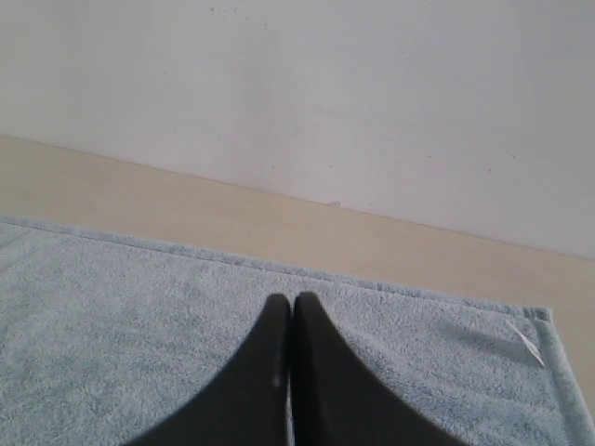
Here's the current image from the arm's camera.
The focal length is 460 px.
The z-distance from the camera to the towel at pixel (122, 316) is 45.7 centimeters.
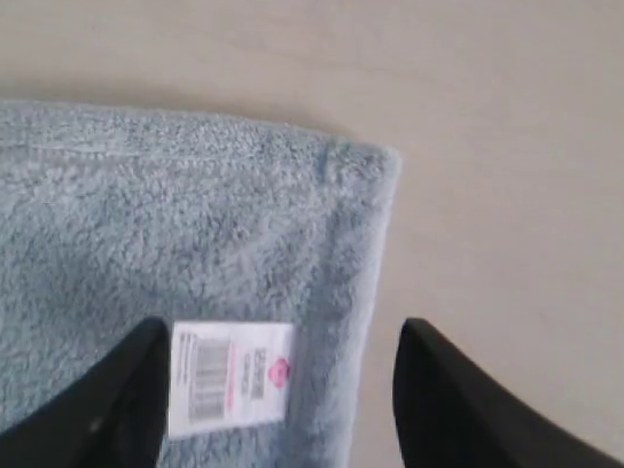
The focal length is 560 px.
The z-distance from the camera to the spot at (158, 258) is 18.2 centimeters.
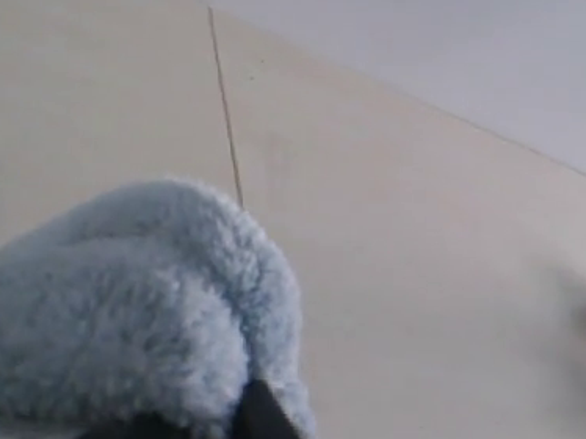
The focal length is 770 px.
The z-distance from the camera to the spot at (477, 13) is 75.5 centimeters.
